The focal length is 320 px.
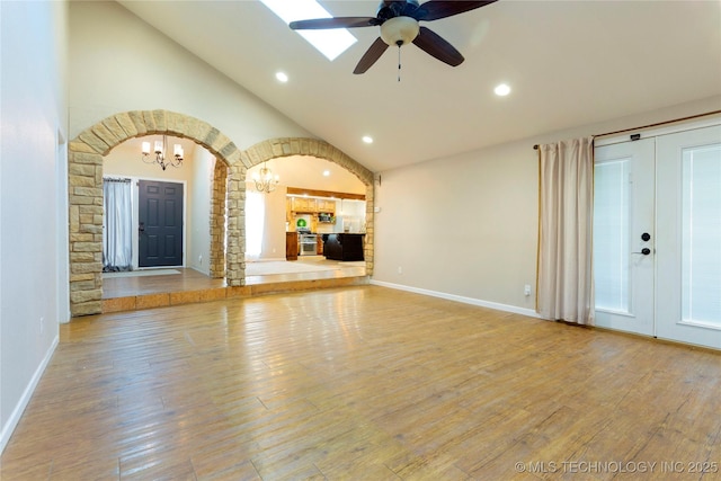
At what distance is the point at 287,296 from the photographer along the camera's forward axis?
5664 mm

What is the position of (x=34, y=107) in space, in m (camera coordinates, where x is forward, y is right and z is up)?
(2.30, -2.32, 0.94)

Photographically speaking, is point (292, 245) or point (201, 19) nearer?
point (201, 19)

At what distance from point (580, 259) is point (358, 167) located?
4.51 m

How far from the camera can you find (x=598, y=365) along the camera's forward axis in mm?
2830

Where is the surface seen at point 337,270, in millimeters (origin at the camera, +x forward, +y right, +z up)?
(8023, -572, -753)

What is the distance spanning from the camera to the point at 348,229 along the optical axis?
14734 mm

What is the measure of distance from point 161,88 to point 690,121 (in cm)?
669

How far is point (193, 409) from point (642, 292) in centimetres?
457

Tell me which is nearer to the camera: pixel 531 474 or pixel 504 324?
pixel 531 474

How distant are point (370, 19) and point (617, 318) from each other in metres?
4.19

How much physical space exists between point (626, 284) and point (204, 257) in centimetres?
761

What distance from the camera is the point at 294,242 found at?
11430 millimetres

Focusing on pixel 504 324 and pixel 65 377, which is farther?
pixel 504 324

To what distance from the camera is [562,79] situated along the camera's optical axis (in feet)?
11.4

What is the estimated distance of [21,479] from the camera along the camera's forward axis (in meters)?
1.42

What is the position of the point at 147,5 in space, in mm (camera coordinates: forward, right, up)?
(4484, -2954, 3258)

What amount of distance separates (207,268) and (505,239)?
6048 mm

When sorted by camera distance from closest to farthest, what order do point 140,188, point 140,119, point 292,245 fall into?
point 140,119
point 140,188
point 292,245

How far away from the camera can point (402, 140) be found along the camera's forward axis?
18.4 feet

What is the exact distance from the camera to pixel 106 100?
4500 mm

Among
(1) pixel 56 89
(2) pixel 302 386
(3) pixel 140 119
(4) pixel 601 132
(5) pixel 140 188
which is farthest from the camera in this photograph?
(5) pixel 140 188

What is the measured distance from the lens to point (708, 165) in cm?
326
